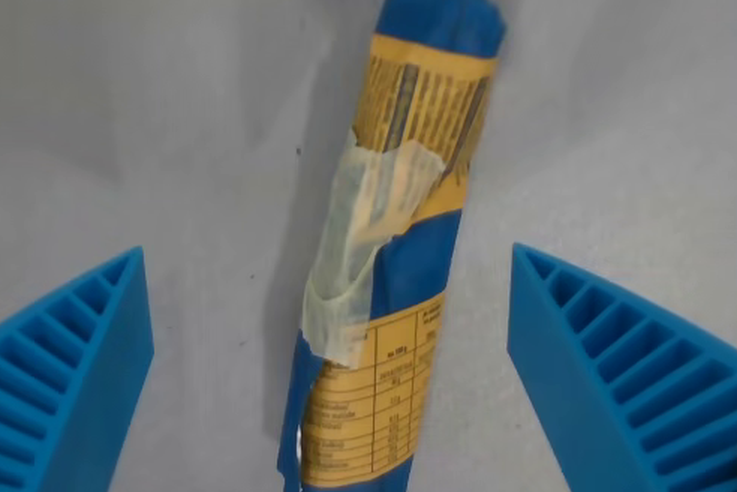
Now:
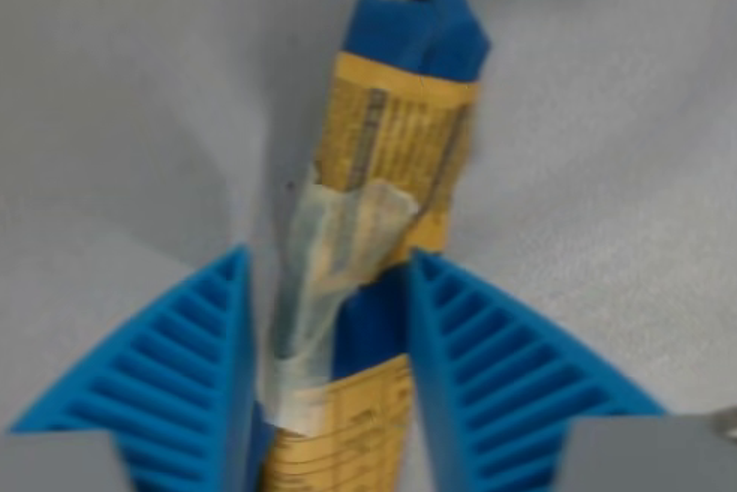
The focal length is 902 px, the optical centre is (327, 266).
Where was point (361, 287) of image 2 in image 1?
[395, 236]
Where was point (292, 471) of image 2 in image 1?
[337, 399]
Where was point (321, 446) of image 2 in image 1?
[362, 377]
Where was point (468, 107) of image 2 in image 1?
[487, 79]
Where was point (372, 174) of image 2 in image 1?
[406, 137]
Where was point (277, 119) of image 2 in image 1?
[320, 95]
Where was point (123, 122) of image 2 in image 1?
[187, 100]
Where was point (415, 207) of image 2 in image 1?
[443, 166]
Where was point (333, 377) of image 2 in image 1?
[372, 316]
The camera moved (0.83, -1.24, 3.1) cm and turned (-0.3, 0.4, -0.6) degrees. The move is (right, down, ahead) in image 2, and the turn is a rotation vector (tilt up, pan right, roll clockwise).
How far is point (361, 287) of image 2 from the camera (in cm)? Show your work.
Match in image 1: (395, 236)
Lens distortion: small
With the camera's turn undone = (395, 236) rotated by (0.3, -0.4, 0.6) degrees = (389, 232)
Shift in y = 232 - 287 = -55 px
Pixels from centre = 232 - 266 = -34 px
Depth = (focal length × move down - pixels from centre × move ahead) / shift = (902 × (-1.24) - (-34) × 3.1) / (-55) = (-1118.48 - (-105.4)) / (-55) = -1013.08 / (-55) = 18.4 cm
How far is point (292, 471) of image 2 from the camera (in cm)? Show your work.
Match in image 1: (337, 399)
Lens distortion: small
With the camera's turn undone = (337, 399) rotated by (0.3, -0.4, 0.6) degrees = (329, 394)
Shift in y = 394 - 471 = -77 px
Pixels from centre = 394 - 266 = 128 px
Depth = (focal length × move down - pixels from centre × move ahead) / shift = (902 × (-1.24) - 128 × 3.1) / (-77) = (-1118.48 - 396.8) / (-77) = -1515.28 / (-77) = 19.7 cm
